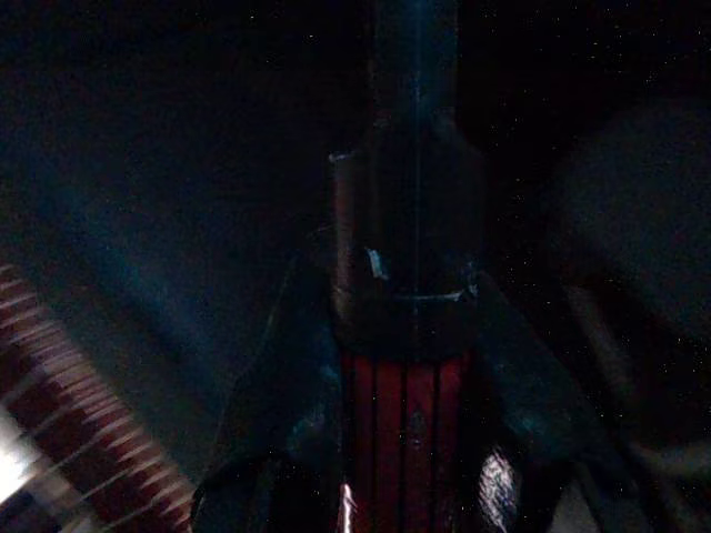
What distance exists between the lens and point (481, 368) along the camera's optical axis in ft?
0.200

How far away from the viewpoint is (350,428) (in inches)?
2.70

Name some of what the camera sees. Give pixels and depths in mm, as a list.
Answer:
- dark blue pole (414,110): 59 mm

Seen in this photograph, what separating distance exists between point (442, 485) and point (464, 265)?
0.109ft

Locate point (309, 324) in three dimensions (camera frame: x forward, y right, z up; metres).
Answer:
(0.065, -0.007, -0.008)

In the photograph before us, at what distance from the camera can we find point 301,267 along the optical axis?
7.8 cm

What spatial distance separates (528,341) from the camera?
2.51 inches

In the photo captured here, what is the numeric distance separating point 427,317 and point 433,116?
0.026m

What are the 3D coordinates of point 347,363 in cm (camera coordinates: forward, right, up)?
(6.5, -0.2, -1.4)

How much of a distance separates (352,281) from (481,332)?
2.0cm

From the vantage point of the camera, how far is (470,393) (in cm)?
6.4

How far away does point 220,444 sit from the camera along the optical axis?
5.7 centimetres

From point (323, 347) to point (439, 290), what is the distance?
0.018 m

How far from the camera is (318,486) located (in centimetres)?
5.7

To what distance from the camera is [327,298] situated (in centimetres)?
7.0
